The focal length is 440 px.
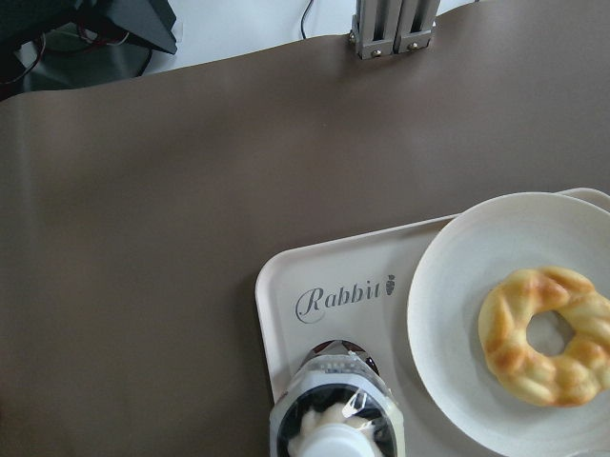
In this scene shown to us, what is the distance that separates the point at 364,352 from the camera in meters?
0.35

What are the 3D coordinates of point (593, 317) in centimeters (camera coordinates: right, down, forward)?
(21.1, 6.6, 32.2)

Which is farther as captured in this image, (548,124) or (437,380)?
(548,124)

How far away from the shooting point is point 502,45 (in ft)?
1.30

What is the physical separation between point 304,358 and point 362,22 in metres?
0.28

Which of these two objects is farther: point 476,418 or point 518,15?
point 518,15

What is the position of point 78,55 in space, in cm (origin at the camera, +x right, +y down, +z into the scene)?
(-27.1, -20.5, 52.4)

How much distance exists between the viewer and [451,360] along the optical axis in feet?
1.15

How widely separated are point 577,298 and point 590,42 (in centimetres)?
23.3

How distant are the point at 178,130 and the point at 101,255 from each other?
13.3cm

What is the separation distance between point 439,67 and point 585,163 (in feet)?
0.49

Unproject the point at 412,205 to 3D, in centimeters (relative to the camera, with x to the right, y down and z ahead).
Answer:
(9.1, -1.9, 37.8)

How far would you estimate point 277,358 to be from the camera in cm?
36.2

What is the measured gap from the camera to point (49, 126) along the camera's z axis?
420 millimetres

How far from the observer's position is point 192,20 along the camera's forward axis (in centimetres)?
54.5

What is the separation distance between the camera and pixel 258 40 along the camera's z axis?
531mm

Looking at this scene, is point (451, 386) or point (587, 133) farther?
point (587, 133)

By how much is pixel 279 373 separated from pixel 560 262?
0.800 ft

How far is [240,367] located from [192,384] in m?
0.04

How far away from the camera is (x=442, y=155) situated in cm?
38.4

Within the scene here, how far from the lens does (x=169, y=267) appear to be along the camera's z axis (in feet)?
1.27
